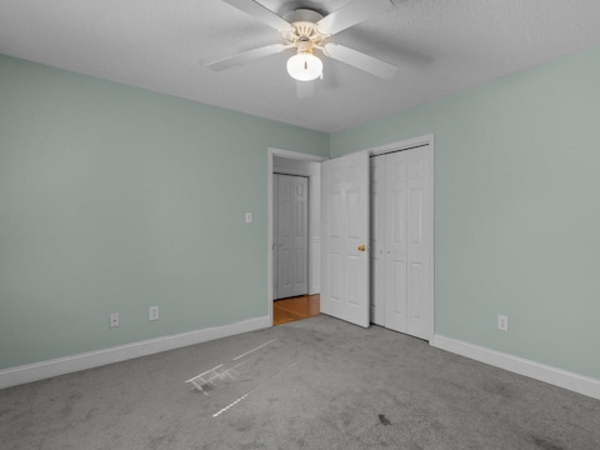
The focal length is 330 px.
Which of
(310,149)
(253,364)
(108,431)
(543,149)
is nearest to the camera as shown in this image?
(108,431)

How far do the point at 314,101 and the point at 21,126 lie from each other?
2392 mm

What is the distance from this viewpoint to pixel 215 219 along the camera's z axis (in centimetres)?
359

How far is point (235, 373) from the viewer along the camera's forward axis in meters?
2.70

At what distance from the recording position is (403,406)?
6.81ft

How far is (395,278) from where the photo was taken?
3.66 metres

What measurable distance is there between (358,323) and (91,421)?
2.61m

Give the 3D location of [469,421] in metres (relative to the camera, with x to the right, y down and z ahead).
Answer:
(1.04, 1.20, 1.88)

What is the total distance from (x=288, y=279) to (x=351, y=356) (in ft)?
8.86

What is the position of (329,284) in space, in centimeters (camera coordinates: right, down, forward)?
(41, 79, 430)

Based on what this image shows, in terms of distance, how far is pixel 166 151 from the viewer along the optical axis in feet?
10.9

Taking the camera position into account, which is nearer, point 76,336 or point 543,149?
point 543,149

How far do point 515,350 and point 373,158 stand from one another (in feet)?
8.22

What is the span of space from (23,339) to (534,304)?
3941 mm

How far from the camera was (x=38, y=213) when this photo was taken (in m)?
2.76

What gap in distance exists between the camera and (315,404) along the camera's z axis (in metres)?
2.16

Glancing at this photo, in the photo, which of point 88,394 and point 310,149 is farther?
point 310,149

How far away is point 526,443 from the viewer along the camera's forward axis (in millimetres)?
1663

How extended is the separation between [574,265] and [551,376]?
86 cm

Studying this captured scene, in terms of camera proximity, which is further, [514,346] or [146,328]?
[146,328]

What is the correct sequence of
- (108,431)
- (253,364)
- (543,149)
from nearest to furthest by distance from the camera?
(108,431) < (543,149) < (253,364)

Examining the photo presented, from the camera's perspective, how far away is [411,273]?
347 centimetres

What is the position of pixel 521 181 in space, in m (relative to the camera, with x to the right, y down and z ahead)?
(1.82, -0.35, 2.51)
